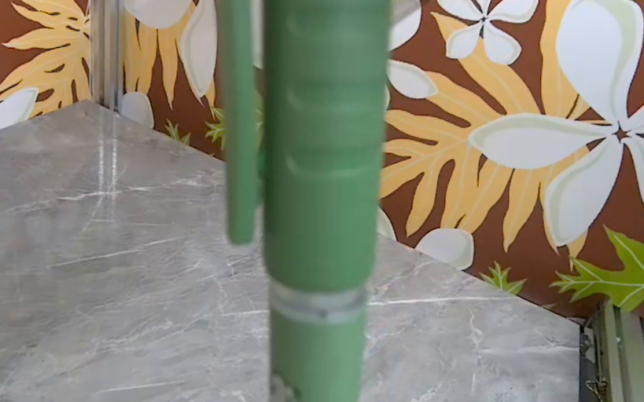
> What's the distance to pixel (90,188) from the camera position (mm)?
Approximately 587mm
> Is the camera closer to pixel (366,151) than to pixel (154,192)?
Yes
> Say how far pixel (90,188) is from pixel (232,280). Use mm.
Approximately 205mm
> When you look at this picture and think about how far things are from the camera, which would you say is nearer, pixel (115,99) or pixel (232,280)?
Pixel (232,280)
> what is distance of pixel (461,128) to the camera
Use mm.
Approximately 622mm
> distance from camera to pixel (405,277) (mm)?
Approximately 589mm
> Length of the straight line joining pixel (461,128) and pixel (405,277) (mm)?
Approximately 176mm
